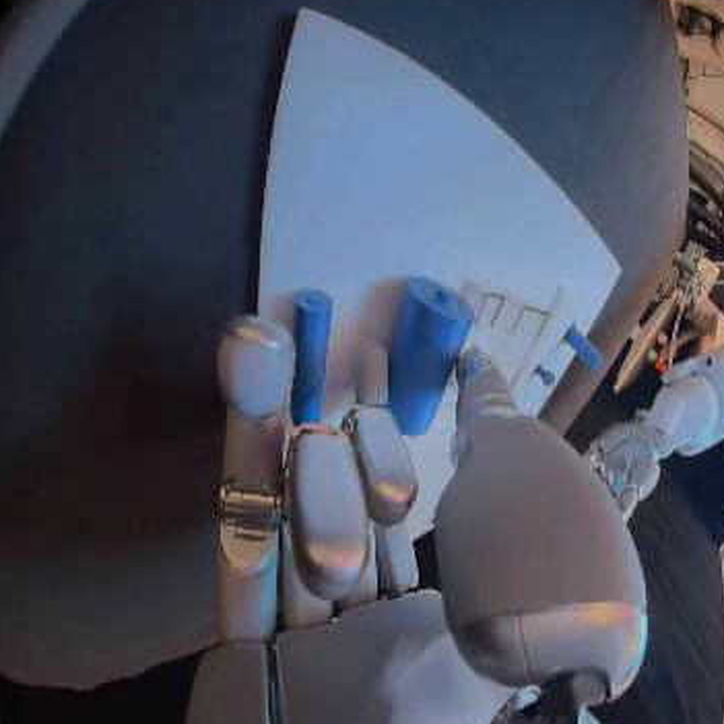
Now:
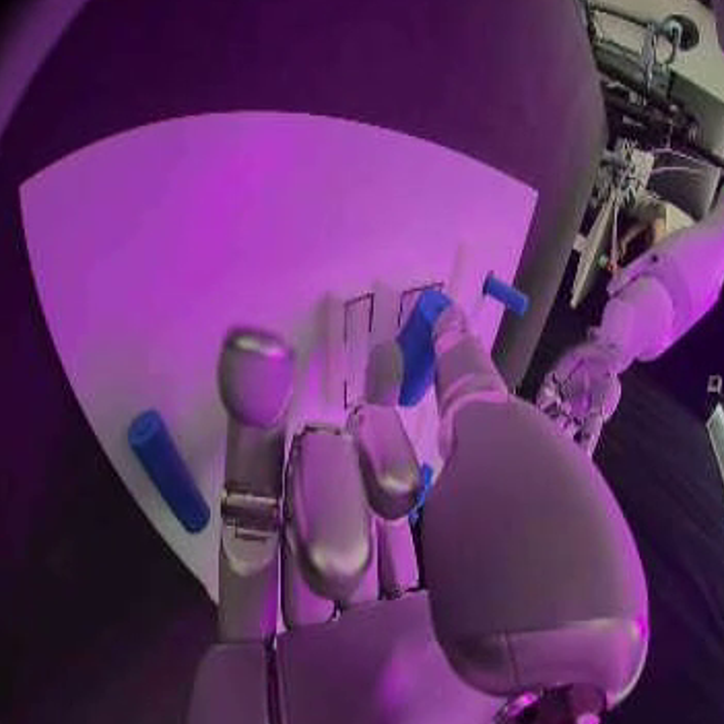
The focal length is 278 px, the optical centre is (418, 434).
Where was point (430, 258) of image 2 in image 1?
[537, 286]
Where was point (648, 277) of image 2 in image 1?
[700, 377]
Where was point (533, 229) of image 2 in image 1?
[609, 300]
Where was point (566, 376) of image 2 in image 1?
[611, 448]
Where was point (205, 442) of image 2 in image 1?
[331, 345]
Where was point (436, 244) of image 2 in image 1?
[545, 276]
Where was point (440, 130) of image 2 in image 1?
[571, 183]
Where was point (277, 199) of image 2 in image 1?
[462, 173]
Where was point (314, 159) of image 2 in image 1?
[493, 159]
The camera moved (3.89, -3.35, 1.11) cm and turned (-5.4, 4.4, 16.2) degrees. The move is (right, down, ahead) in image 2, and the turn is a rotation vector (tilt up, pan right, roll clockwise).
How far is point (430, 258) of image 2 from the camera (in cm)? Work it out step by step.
Same point in image 1: (537, 286)
Lens distortion: too large to triangulate
Depth by eye ≈ 17.8 cm
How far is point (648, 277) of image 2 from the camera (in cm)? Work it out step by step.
Same point in image 1: (700, 377)
Lens distortion: too large to triangulate
Depth by eye ≈ 29.6 cm
